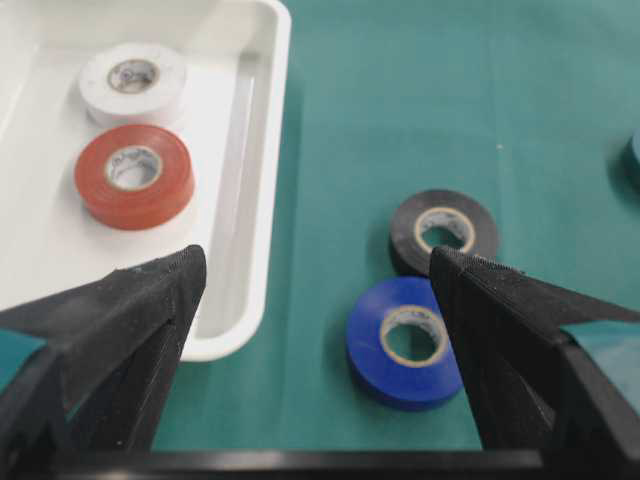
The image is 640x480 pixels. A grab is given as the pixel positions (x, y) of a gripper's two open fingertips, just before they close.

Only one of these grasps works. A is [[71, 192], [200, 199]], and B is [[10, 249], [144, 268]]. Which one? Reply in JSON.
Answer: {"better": "A", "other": "misses"}

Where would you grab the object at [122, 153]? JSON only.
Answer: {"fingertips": [[70, 203], [202, 164]]}

